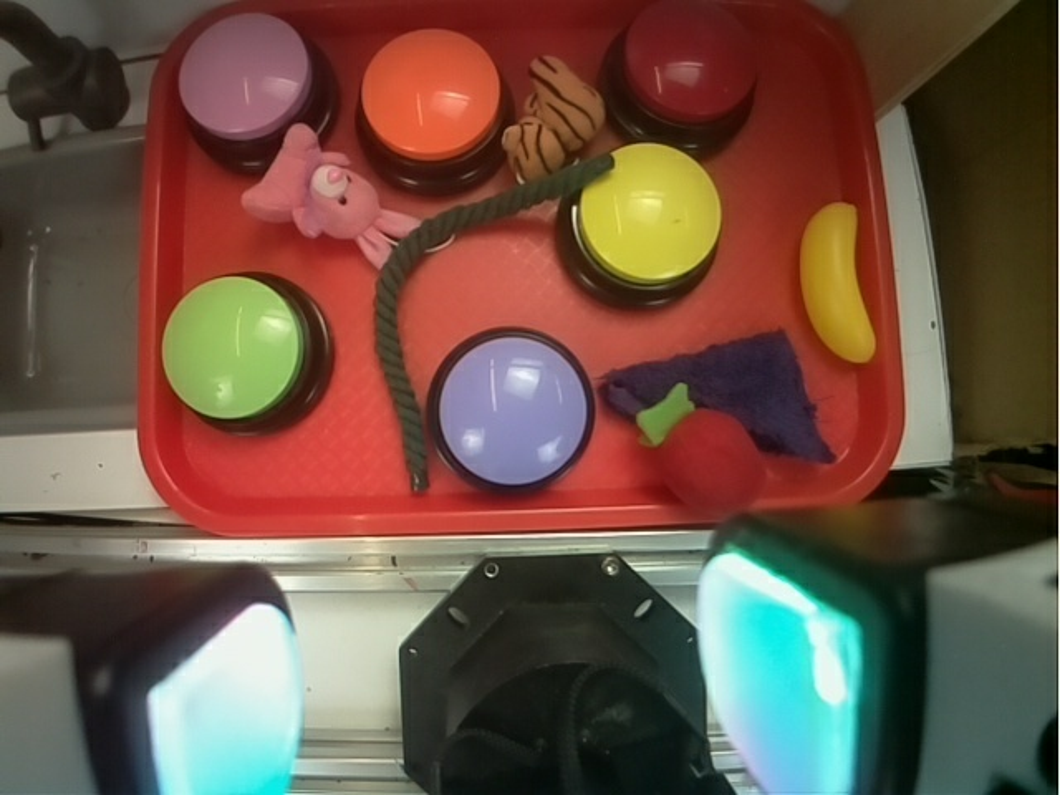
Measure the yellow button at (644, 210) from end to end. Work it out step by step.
Real span ~ 6.5 cm
Edges: (603, 177), (704, 257)
Span in pixels = sqrt((704 - 603)**2 + (257 - 177)**2) = 129 px
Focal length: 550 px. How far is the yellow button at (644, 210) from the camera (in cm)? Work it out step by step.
Distance = focal length * real span / span in pixels = 550 * 6.5 / 129 = 27.7 cm
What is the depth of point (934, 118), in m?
0.30
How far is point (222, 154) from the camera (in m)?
0.29
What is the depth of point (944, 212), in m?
0.31
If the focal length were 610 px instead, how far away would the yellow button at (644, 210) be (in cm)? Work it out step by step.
Distance = focal length * real span / span in pixels = 610 * 6.5 / 129 = 30.7 cm
